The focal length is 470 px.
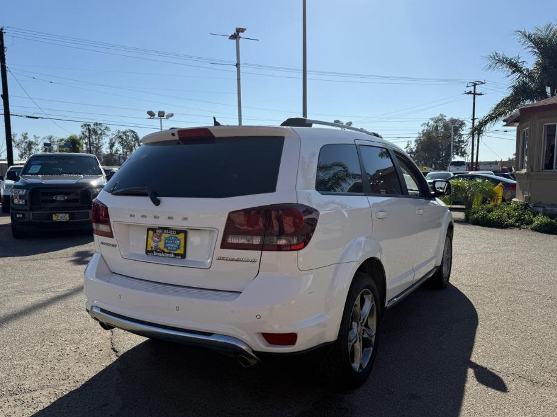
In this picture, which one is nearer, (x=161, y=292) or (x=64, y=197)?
(x=161, y=292)

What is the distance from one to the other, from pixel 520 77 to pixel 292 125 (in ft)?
73.4

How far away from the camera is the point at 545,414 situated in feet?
9.70

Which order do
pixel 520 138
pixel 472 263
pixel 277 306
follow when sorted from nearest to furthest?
pixel 277 306 → pixel 472 263 → pixel 520 138

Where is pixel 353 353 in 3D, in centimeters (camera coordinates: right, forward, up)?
(52, 326, -101)

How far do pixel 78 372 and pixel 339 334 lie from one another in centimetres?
201

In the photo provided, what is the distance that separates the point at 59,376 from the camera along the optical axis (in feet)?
11.2

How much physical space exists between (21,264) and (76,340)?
12.7 ft

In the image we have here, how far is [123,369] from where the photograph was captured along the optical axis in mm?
3533

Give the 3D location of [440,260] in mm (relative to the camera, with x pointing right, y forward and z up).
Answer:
(1917, 5587, -618)

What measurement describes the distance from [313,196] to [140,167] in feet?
4.51

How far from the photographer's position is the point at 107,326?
3255mm

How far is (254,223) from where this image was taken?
2709 millimetres

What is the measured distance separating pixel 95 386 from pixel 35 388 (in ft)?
1.33

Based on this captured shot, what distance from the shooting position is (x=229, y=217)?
2.75 m

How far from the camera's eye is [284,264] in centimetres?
266

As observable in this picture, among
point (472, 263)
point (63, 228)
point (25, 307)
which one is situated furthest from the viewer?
point (63, 228)

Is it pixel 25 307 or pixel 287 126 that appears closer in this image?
pixel 287 126

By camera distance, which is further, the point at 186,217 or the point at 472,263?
the point at 472,263

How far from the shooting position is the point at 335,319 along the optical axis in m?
2.88

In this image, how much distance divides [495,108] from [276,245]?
22370 mm

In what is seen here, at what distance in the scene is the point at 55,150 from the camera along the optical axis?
73.7 meters

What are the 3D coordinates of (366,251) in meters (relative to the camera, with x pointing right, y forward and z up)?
(0.61, 3.27, -0.30)
